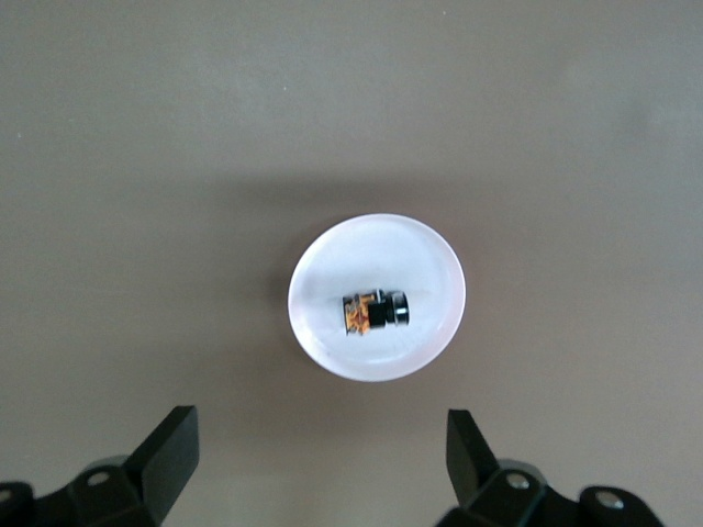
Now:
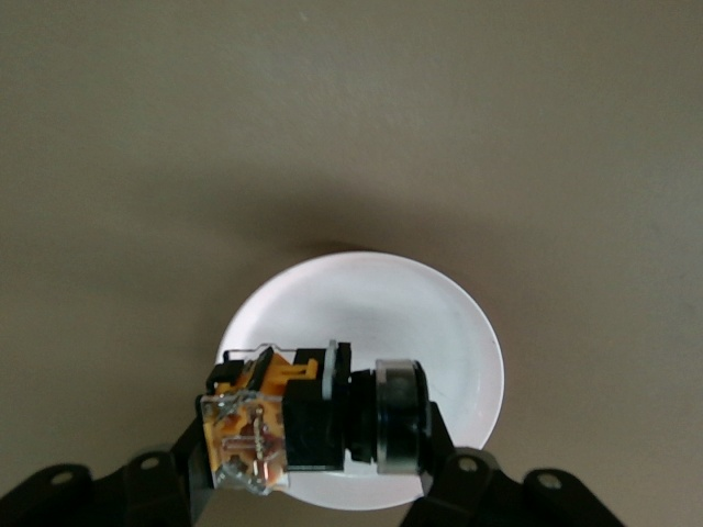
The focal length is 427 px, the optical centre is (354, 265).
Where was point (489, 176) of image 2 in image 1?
[425, 151]
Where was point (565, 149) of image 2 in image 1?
[467, 124]
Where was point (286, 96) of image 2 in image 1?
[293, 133]
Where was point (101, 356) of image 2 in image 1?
[216, 318]
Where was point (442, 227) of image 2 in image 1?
[404, 189]
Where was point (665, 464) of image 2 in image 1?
[581, 304]
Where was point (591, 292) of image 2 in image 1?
[506, 206]
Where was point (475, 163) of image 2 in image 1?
[415, 145]
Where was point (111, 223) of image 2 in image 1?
[205, 235]
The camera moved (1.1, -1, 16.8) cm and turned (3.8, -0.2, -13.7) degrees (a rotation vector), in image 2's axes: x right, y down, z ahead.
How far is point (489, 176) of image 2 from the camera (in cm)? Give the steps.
Match in image 1: (425, 151)
Lens distortion: small
Corrected for the turn = (425, 151) rotated by (-3.8, 0.2, 13.7) degrees = (447, 200)
Parallax in x = 447 - 489 = -42 px
Pixels from centre = 447 - 354 = 93 px
Depth = (focal length * move right - pixels from centre * move ahead) / parallax = (427 * 1.1 - 93 * 16.8) / (-42) = (469.7 - 1562.4) / (-42) = -1092.7 / (-42) = 26.0 cm
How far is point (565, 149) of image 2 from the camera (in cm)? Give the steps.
Match in image 1: (467, 124)
Lens distortion: small
Corrected for the turn = (467, 124) rotated by (-3.8, 0.2, 13.7) degrees = (493, 185)
Parallax in x = 493 - 565 = -72 px
Pixels from centre = 493 - 354 = 139 px
Depth = (focal length * move right - pixels from centre * move ahead) / parallax = (427 * 1.1 - 139 * 16.8) / (-72) = (469.7 - 2335.2) / (-72) = -1865.5 / (-72) = 25.9 cm
